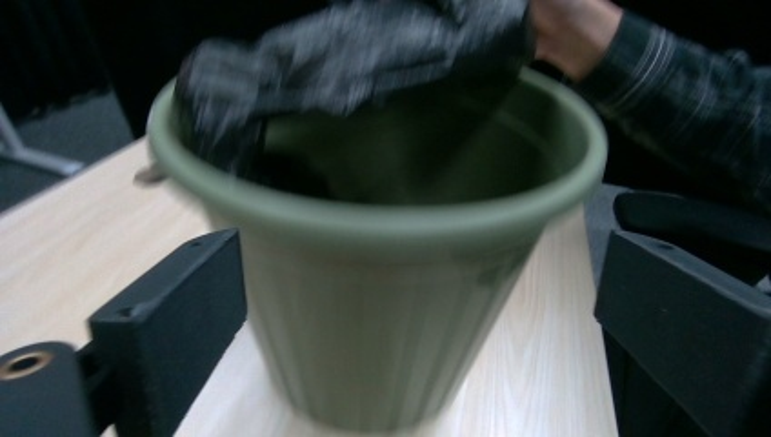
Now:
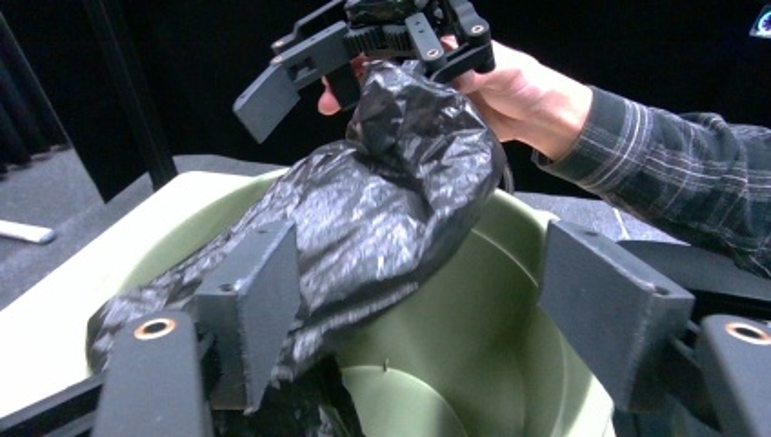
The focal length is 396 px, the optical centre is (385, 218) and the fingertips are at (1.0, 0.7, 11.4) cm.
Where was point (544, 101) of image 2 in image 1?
[577, 12]
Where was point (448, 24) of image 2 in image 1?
out of view
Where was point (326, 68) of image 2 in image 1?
out of view
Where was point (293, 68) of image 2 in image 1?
out of view
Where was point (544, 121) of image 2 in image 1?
[575, 34]
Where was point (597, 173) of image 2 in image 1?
[617, 93]
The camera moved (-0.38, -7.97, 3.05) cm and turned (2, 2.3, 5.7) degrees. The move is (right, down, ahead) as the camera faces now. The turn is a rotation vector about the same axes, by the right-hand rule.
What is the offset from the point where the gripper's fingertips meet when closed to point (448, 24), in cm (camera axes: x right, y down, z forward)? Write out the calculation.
Same point in image 1: out of view, so can't triangulate
Estimated depth: about 21.0 cm
Right of the camera = (x - centre x) * depth / focal length = (448 - 385) * 21.0 / 396 = 3.3 cm
Down from the camera = (y - centre y) * depth / focal length = (24 - 218) * 21.0 / 396 = -10.3 cm
From the fingertips = (right, down, depth) - fingertips = (3.3, -10.3, 21.0) - (1.0, 0.7, 11.4) = (2.3, -11.0, 9.6) cm
Between the fingers? no
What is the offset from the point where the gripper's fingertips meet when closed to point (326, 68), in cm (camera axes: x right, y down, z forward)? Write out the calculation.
Same point in image 1: out of view, so can't triangulate
Estimated depth: about 22.4 cm
Right of the camera = (x - centre x) * depth / focal length = (326 - 385) * 22.4 / 396 = -3.3 cm
Down from the camera = (y - centre y) * depth / focal length = (68 - 218) * 22.4 / 396 = -8.5 cm
From the fingertips = (right, down, depth) - fingertips = (-3.3, -8.5, 22.4) - (1.0, 0.7, 11.4) = (-4.3, -9.2, 11.0) cm
Between the fingers? no
